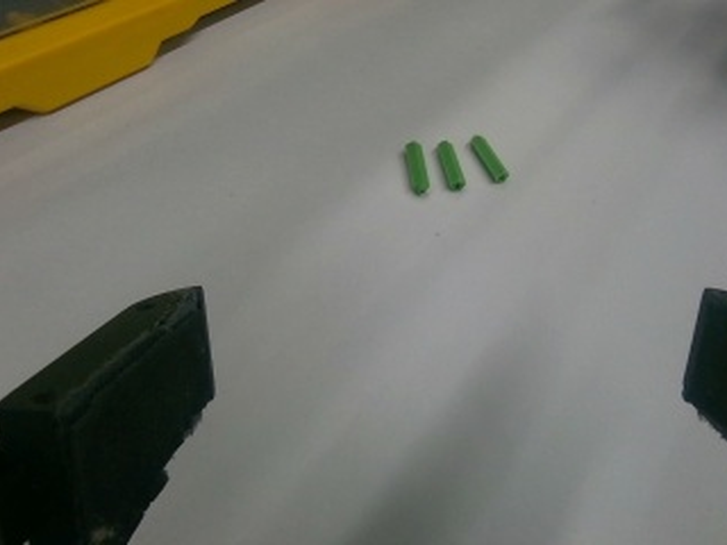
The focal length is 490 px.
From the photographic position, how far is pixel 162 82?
0.742 feet

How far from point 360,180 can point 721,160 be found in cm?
18.2

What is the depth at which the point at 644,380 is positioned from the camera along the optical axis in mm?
163

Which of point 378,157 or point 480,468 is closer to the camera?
point 480,468

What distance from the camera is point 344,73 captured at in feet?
0.80

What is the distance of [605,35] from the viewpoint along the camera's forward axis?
0.29 meters

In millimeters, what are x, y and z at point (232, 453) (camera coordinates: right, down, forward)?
(-37, 52, 145)

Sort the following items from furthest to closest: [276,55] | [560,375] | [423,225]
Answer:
[276,55], [423,225], [560,375]

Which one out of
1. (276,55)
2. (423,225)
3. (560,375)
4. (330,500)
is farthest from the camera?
(276,55)

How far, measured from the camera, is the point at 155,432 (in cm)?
7.3

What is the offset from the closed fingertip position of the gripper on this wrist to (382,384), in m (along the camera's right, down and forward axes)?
(-0.013, 0.029, 0.046)

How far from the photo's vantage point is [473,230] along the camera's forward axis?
0.20 meters

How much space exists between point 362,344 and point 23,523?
113 mm

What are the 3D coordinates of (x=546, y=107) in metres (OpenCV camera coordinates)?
(0.093, -0.083, 0.242)

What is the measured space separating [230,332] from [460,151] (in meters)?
0.13

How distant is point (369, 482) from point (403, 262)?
78 mm

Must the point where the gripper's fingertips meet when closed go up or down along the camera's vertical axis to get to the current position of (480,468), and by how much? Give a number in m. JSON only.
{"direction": "down", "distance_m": 0.052}

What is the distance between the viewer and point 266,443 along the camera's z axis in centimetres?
14.6

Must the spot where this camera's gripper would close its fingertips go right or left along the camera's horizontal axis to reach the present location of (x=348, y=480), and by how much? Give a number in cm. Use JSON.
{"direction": "left", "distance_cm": 2.3}

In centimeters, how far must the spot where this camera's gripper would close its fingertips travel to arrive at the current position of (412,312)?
6.1

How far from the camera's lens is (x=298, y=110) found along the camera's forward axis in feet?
0.74

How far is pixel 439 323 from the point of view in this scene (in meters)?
0.17

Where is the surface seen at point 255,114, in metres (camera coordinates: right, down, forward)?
(-0.047, -0.070, 0.221)

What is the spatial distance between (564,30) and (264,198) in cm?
21.7

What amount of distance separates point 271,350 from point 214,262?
4.0cm

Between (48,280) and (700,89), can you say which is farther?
(700,89)

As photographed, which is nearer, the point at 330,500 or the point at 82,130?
the point at 330,500
